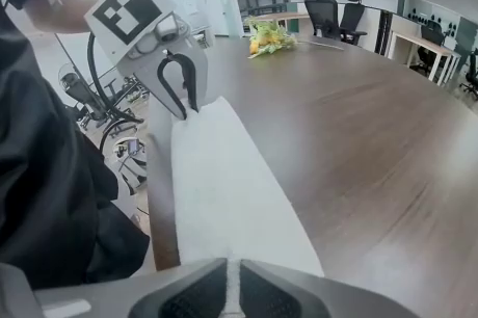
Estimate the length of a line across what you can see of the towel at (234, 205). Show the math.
Real size ≈ 11.1 cm
Edge pixels: (177, 235), (277, 183)
Apparent size = √((277 − 177)² + (235 − 183)²) = 113 px
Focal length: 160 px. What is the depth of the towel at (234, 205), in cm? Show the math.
Distance from the camera = focal length × real size / apparent size = 160 × 11.1 / 113 = 15.7 cm
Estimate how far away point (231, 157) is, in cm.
17.9
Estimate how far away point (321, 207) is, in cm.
13.1
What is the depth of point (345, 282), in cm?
9.4
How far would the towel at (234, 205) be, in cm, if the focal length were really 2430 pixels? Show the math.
Distance from the camera = focal length × real size / apparent size = 2430 × 11.1 / 113 = 238.7 cm
